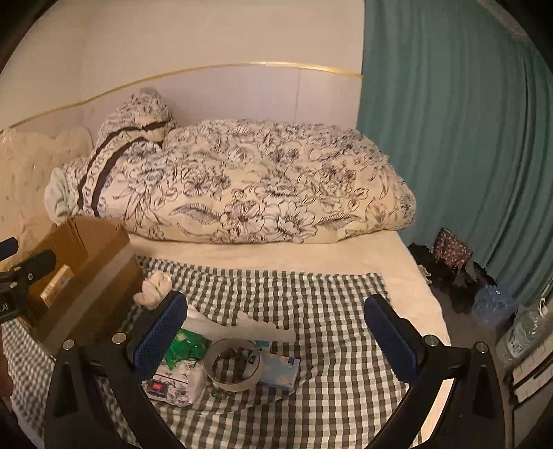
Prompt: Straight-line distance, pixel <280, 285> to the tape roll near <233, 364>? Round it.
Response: Roughly 17 centimetres in a straight line.

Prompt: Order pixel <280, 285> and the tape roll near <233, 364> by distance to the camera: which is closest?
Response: The nearer one is the tape roll near <233, 364>.

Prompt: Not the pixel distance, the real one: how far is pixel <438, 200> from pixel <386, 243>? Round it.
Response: They're about 110 centimetres apart.

